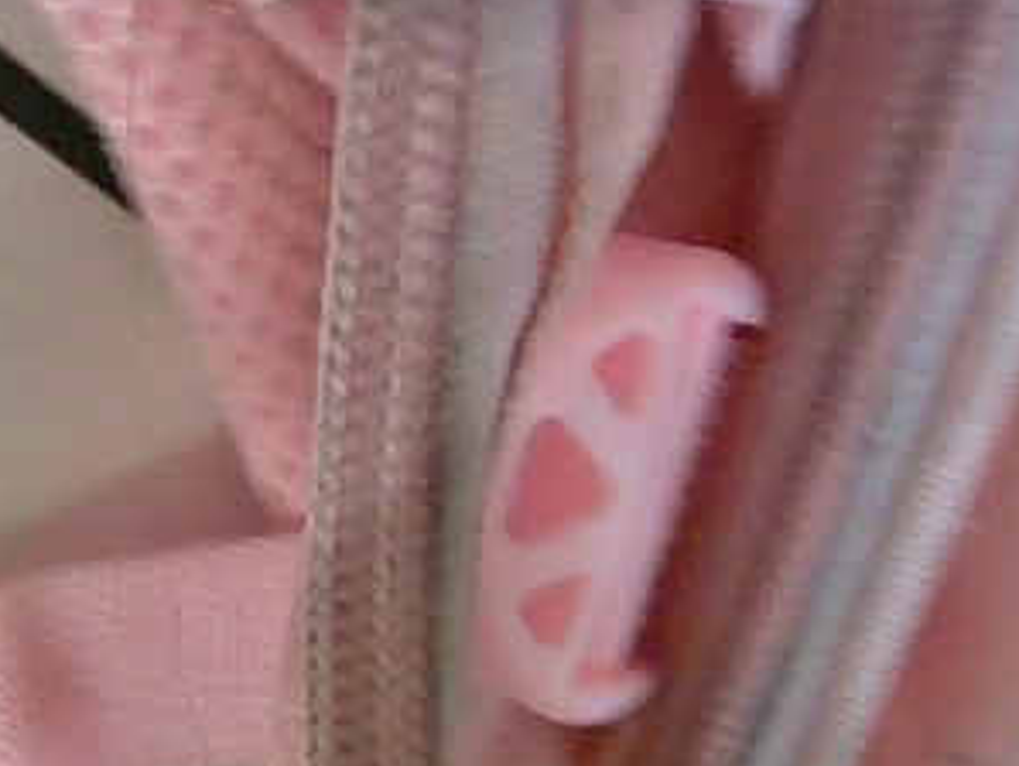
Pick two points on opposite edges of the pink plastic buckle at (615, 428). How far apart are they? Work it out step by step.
Real size ≈ 3.3 cm
Opposite edges: (530, 708), (671, 244)
Size in pixels = √((671 - 530)² + (708 - 244)²) = 485 px
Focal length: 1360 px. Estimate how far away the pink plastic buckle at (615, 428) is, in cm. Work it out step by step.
Distance from the camera = focal length · real size / size in pixels = 1360 · 3.3 / 485 = 9.3 cm
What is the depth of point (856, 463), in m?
0.099
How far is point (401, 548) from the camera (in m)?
0.076
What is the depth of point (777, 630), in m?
0.103
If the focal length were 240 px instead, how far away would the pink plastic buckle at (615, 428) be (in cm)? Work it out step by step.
Distance from the camera = focal length · real size / size in pixels = 240 · 3.3 / 485 = 1.6 cm
